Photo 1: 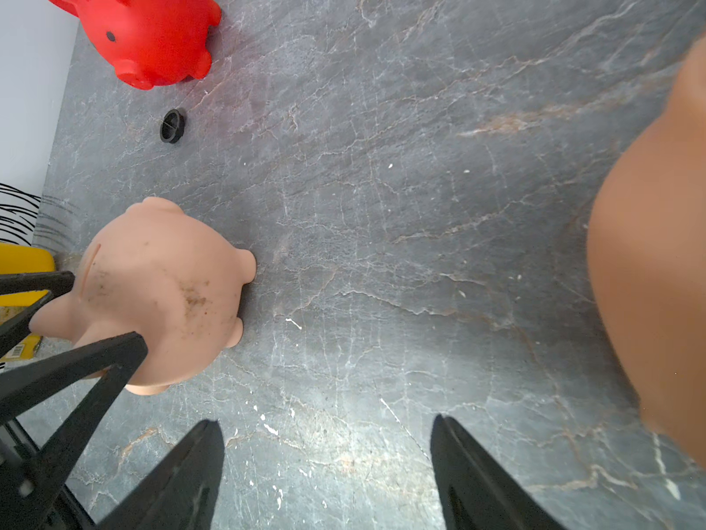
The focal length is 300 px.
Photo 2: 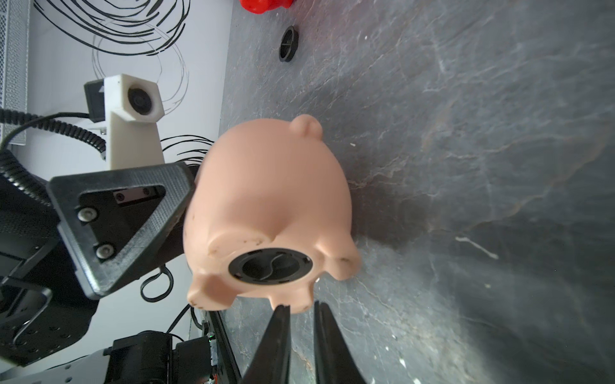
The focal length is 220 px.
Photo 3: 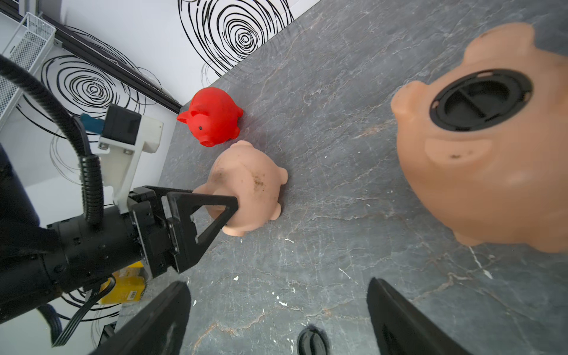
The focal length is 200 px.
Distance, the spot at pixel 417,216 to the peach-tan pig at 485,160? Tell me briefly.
Somewhere around 113mm.
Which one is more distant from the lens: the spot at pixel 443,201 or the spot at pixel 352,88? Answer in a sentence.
The spot at pixel 352,88, it's more distant.
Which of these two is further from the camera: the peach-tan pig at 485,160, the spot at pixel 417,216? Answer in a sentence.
The spot at pixel 417,216 is further away.
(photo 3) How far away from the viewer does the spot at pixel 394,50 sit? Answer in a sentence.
The spot at pixel 394,50 sits about 270mm away.
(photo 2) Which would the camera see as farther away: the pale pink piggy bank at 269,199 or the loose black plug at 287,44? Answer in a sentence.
The loose black plug is farther.
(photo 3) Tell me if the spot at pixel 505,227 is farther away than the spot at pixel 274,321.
No.
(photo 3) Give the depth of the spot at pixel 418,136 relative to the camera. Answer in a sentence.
I'd estimate 134mm.
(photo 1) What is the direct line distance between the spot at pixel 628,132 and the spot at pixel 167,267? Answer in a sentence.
It's about 246mm.
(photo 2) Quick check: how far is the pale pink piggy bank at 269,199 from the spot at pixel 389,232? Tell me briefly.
Just about 78mm.
